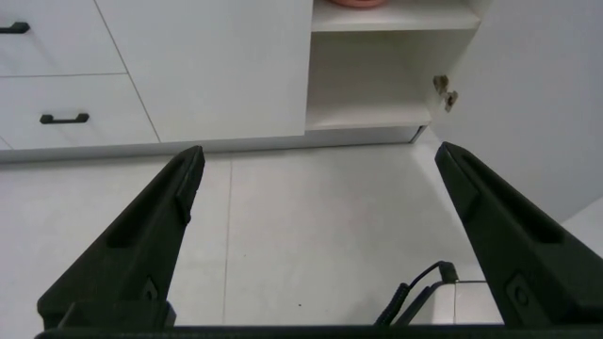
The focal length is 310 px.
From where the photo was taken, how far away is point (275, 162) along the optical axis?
910 mm

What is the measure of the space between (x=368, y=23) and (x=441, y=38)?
29.3 centimetres

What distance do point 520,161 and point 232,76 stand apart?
62.9 cm

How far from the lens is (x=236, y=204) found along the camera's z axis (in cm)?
82.3

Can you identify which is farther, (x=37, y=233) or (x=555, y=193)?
(x=37, y=233)

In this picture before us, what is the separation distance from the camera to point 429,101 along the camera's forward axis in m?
0.87

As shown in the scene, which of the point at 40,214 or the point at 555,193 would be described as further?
the point at 40,214

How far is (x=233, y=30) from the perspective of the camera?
1.996 feet

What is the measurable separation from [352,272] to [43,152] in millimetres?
907

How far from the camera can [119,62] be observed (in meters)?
0.64

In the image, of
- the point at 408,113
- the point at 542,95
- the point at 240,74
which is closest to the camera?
the point at 542,95

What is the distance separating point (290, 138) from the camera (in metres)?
0.91

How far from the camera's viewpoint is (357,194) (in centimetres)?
85.3

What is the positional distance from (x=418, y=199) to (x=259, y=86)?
517 mm

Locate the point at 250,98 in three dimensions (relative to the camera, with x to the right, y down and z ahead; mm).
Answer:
(-120, -180, 733)

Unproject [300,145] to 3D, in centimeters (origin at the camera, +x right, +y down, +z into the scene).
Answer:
(-0.3, -8.7, 93.5)

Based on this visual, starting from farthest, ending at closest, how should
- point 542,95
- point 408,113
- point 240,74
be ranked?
point 408,113 → point 240,74 → point 542,95

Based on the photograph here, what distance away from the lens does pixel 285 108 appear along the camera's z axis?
767 mm

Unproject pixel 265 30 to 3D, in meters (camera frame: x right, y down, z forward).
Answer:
(-0.071, -0.285, 0.613)

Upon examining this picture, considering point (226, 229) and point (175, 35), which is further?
point (226, 229)

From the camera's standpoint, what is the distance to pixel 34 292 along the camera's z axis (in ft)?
2.23

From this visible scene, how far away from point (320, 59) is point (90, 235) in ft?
2.61

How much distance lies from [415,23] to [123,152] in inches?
32.62
